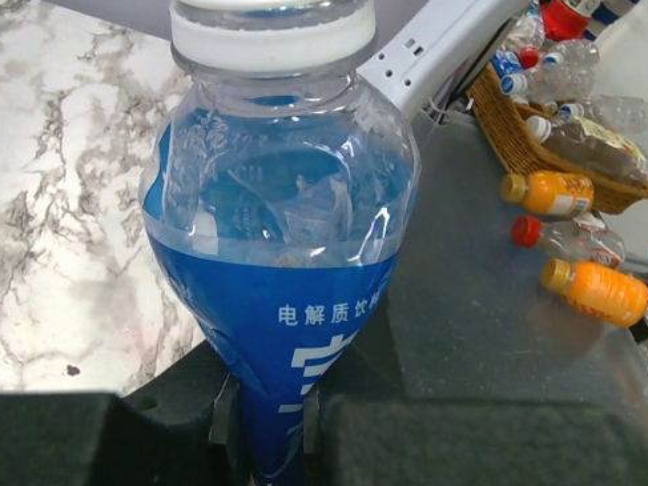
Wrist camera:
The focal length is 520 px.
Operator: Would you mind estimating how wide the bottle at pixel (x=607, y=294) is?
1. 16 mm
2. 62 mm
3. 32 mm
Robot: 2.
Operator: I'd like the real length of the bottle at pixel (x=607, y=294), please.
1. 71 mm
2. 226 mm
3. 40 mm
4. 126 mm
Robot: 4.
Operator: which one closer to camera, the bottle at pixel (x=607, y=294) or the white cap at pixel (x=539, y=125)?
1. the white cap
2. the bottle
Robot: 2.
